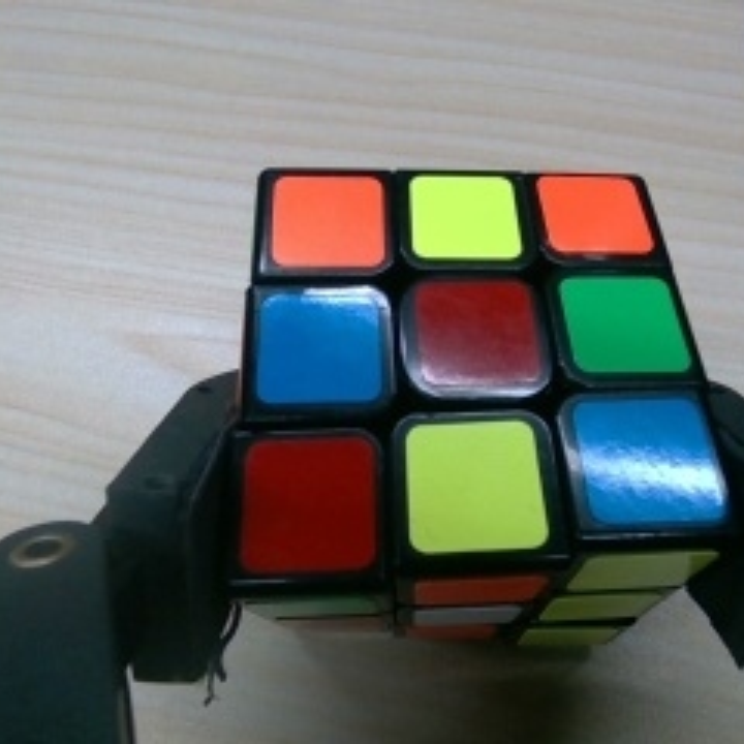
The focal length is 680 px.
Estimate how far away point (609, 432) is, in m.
0.07
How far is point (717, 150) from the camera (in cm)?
18.0
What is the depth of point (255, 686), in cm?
11.6
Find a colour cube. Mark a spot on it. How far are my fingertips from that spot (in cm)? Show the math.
Where the fingertips would meet: at (448, 410), depth ≈ 11.2 cm
Colour cube: at (482, 494), depth ≈ 7.2 cm
Ahead = object depth - fingertip depth = 7.2 - 11.2 = -4.0 cm
Right of the fingertips ≈ 0.0 cm
Down from the fingertips ≈ 0.7 cm
Distance = sqrt(ahead^2 + right^2 + down^2) = sqrt((-4.0)^2 + 0.0^2 + 0.7^2) = 4.1 cm
